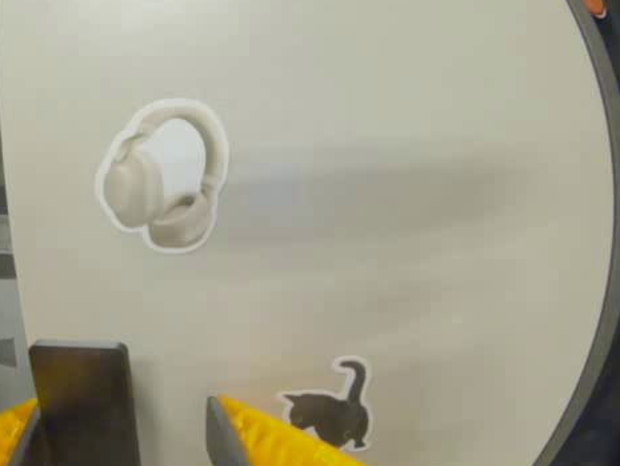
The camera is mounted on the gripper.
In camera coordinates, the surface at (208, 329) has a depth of 14cm.
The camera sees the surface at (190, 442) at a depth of 14cm.
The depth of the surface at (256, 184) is 13cm.
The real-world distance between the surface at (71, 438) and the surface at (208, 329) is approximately 6cm.
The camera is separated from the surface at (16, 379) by 43cm.
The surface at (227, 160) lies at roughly 13cm from the camera.
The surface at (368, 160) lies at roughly 14cm from the camera.
